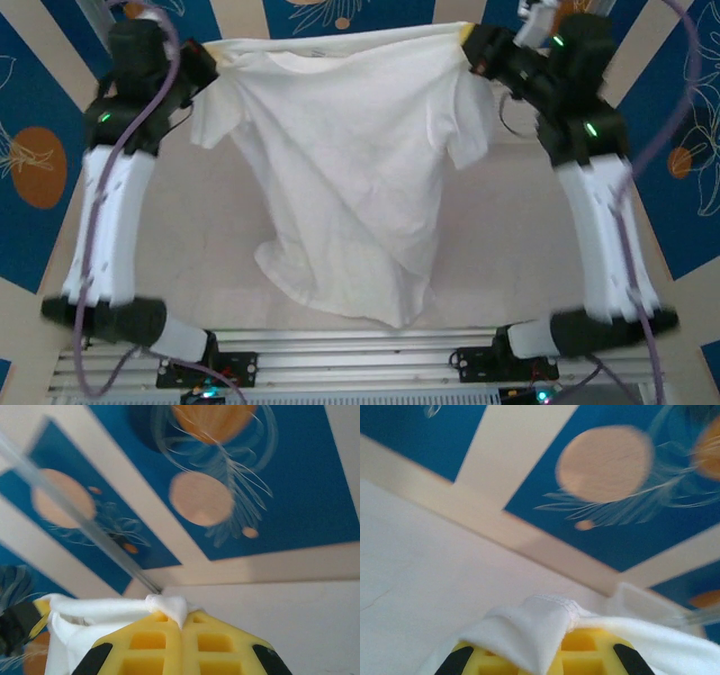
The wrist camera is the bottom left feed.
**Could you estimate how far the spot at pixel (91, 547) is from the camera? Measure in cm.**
~88.1 cm.

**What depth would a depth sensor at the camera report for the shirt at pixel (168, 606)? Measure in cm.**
~8.5 cm.

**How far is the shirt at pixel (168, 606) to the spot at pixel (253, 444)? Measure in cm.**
~42.3 cm.

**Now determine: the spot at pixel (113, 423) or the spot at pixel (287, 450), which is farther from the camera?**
The spot at pixel (113, 423).

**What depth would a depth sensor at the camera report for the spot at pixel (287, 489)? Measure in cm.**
~45.9 cm.

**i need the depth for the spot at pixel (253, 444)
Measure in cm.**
~42.2 cm.

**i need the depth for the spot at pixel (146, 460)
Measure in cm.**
~55.1 cm.

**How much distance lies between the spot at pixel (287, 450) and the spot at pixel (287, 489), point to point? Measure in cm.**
~8.5 cm.

